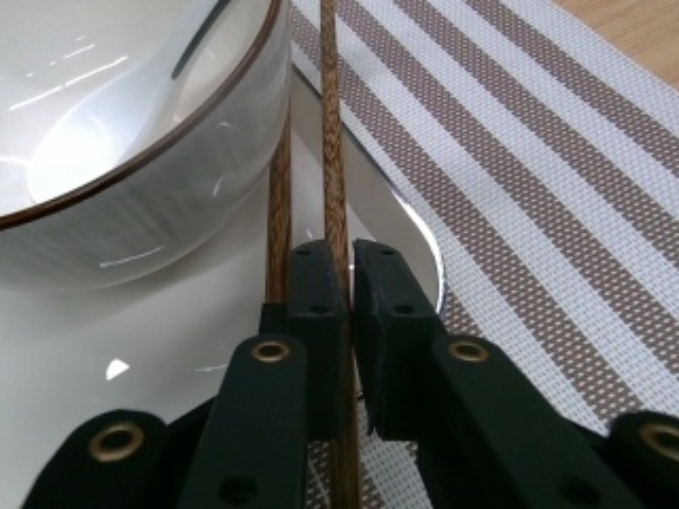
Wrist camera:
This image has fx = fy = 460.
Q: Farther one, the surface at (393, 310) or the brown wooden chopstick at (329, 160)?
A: The brown wooden chopstick at (329, 160) is further.
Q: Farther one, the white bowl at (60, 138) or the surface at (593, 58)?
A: The surface at (593, 58) is further.
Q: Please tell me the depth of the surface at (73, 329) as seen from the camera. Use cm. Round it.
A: Maybe 13 cm.
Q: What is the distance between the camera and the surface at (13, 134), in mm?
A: The camera is 131 mm from the surface at (13, 134).
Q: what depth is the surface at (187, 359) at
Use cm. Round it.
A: Depth: 13 cm.
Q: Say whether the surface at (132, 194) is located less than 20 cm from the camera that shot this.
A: Yes
